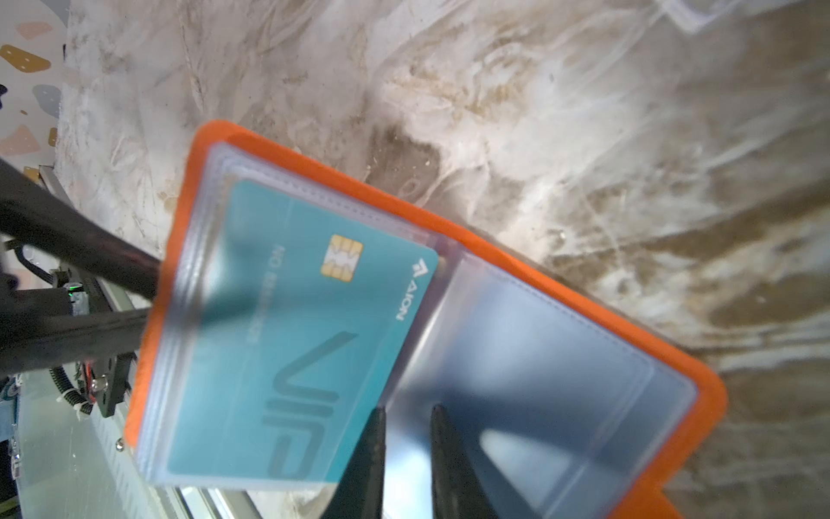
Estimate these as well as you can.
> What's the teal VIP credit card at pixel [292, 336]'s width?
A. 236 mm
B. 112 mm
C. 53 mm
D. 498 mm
C
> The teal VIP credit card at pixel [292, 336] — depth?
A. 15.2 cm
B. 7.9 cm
B
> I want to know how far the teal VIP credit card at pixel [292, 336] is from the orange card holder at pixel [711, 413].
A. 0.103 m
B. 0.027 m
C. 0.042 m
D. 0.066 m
A
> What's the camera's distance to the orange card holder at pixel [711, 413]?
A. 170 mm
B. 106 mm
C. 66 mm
C
